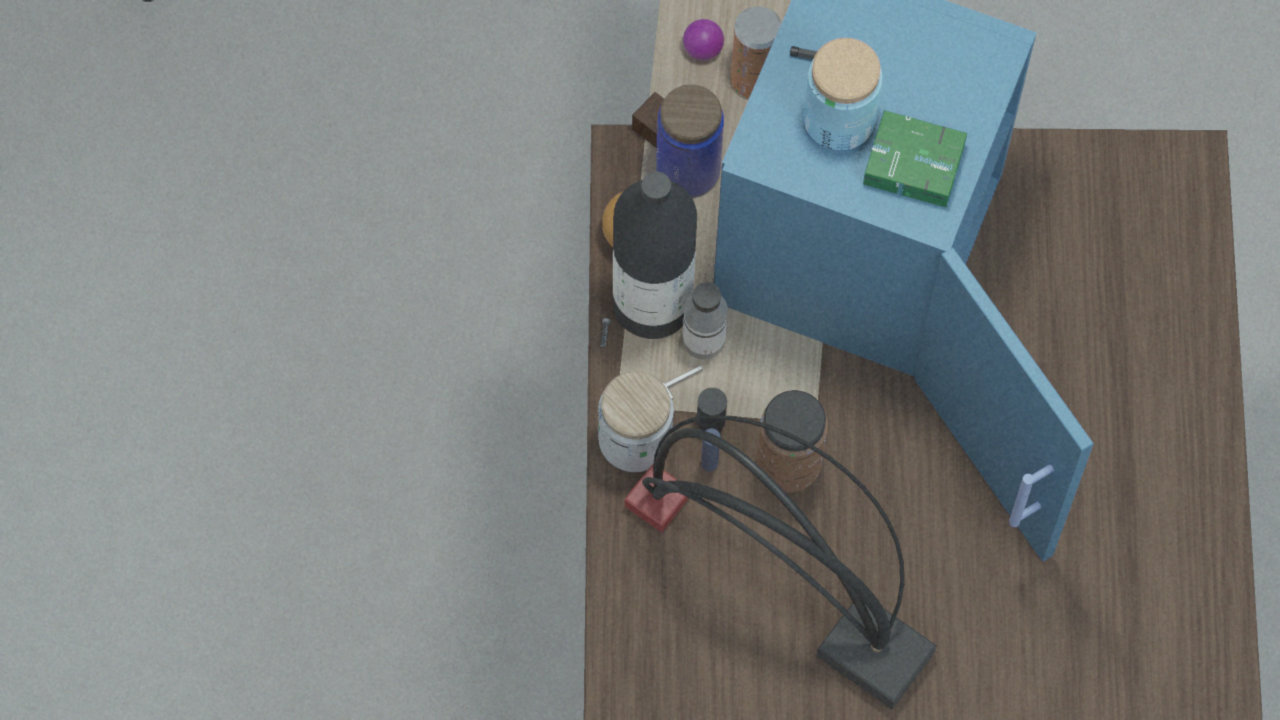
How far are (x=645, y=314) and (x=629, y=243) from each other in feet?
0.552

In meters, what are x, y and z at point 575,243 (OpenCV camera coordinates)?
(-0.090, -0.162, 4.994)

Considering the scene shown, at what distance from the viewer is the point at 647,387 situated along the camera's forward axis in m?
3.800

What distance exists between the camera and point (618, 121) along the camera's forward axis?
5.064m

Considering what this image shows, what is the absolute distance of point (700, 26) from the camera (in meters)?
4.031

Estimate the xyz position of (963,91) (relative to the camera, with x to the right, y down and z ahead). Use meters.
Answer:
(0.331, -0.275, 3.670)

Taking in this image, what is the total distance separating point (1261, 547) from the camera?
190.44 inches

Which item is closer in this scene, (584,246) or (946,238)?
(946,238)

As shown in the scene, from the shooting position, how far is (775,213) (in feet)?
12.074

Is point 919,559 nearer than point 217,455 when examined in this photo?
Yes

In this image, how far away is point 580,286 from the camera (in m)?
4.970

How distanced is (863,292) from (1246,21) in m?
1.552

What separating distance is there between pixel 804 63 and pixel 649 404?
15.80 inches

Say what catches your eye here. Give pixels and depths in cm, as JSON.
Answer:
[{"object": "jar", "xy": [690, 138], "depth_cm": 386.6}, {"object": "box", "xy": [915, 158], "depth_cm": 361.0}]

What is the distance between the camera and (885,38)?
3.692m

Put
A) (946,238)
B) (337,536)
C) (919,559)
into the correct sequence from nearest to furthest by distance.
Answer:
1. (946,238)
2. (919,559)
3. (337,536)

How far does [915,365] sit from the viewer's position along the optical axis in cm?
389.8

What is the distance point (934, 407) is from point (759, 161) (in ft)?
1.379
